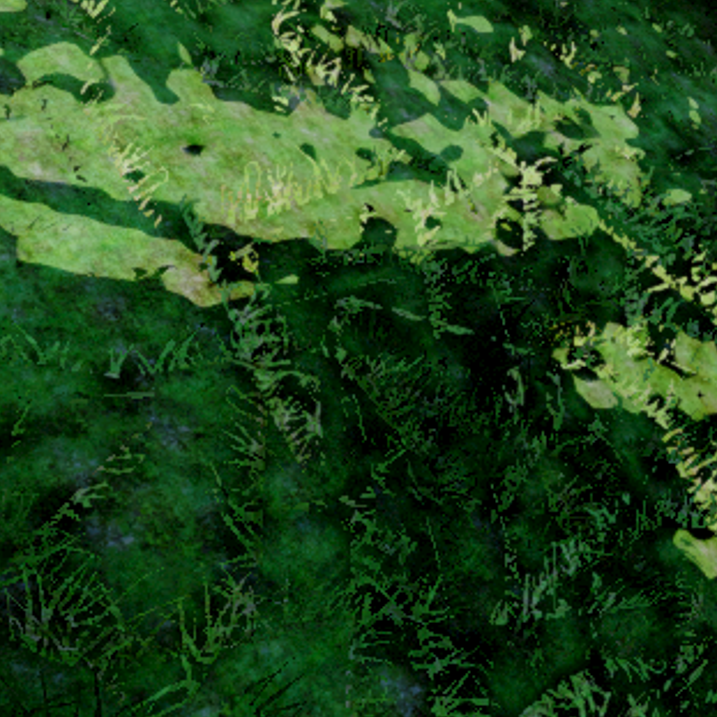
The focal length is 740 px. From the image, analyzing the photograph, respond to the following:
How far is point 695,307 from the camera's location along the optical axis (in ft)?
17.9

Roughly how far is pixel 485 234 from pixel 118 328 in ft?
8.17

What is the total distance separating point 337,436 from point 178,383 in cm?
88

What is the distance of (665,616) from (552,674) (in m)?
0.82

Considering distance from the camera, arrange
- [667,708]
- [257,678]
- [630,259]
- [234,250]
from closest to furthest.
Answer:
[257,678], [667,708], [234,250], [630,259]

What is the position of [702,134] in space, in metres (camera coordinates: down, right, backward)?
(-2.21, 3.38, -6.68)

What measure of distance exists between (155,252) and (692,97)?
5.55m

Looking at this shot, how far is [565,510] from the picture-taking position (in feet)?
13.9

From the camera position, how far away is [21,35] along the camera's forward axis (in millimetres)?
5157

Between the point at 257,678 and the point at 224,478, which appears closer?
the point at 257,678

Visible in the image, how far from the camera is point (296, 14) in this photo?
597 cm

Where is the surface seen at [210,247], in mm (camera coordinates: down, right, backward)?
(-657, -818, -4548)

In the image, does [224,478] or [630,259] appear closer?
[224,478]

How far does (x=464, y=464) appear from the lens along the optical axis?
4.32 m

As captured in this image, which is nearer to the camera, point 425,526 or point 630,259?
point 425,526

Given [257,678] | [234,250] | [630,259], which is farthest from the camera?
[630,259]

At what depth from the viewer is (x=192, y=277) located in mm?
4542

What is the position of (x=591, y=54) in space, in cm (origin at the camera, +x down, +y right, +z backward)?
(-302, 230, -686)

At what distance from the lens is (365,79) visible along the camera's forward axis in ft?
19.0

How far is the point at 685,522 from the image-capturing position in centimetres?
442

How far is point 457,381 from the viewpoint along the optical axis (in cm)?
460

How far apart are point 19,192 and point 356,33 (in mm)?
2935

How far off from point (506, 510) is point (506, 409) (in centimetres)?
65
